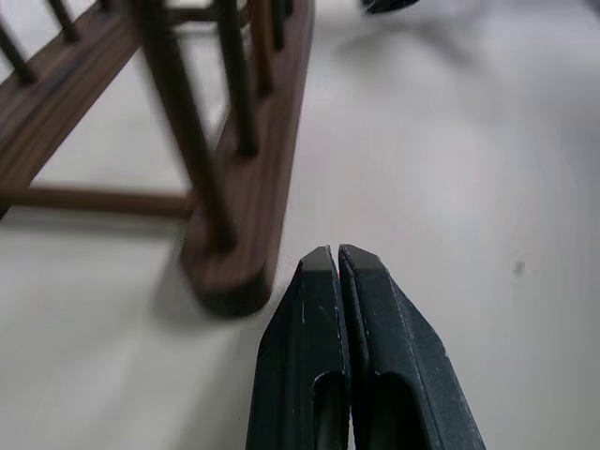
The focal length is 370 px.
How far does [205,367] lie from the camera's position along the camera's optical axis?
0.327 feet

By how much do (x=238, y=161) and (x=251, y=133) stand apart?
0.035 feet

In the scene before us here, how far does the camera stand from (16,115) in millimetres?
142

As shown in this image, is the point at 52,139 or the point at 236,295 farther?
the point at 52,139

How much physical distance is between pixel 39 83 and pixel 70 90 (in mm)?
11

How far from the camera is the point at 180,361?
10.1 cm

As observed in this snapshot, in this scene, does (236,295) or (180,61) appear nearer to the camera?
(180,61)

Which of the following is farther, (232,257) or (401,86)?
(401,86)

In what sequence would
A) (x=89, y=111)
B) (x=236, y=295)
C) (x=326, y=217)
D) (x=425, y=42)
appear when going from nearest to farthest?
1. (x=236, y=295)
2. (x=326, y=217)
3. (x=89, y=111)
4. (x=425, y=42)

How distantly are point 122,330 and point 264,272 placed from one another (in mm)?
46

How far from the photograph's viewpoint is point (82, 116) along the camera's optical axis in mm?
172

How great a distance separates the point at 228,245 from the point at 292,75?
0.293 ft

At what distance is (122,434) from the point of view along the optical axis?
8.9cm

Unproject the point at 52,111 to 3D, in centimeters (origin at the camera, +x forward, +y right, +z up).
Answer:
(15.1, -10.3, 4.8)

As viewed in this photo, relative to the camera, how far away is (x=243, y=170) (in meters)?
0.121

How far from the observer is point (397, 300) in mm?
71

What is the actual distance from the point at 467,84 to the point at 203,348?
0.572 feet

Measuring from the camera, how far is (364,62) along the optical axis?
0.658 ft

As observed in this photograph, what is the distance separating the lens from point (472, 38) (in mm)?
216

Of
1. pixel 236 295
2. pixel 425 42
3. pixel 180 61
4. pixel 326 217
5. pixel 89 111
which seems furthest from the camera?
pixel 425 42

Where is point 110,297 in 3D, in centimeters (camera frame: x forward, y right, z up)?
(11.3, -5.8, -2.2)

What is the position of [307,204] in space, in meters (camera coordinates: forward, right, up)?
(0.137, 0.003, 0.008)

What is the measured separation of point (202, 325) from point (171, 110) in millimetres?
64
